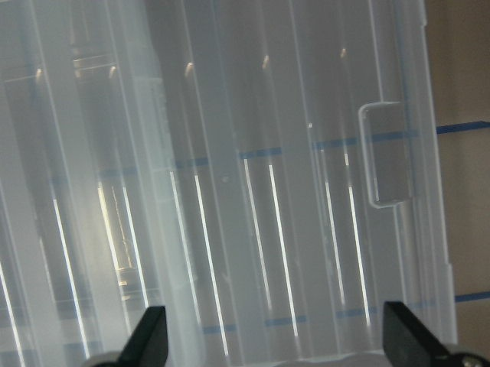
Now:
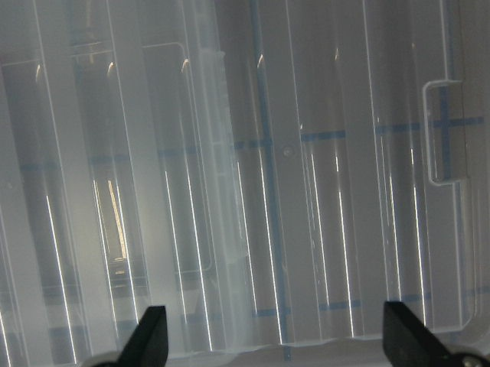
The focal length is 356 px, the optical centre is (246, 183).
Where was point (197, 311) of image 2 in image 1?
hidden
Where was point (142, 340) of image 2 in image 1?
on the gripper
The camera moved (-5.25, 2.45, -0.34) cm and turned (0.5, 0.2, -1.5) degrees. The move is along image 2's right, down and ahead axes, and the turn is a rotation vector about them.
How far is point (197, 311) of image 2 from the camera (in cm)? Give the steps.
In image 1: hidden, so can't triangulate
Estimated depth ≈ 50.4 cm
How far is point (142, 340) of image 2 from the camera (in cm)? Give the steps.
In image 1: it moves with the camera, so can't triangulate
Estimated depth ≈ 11.8 cm
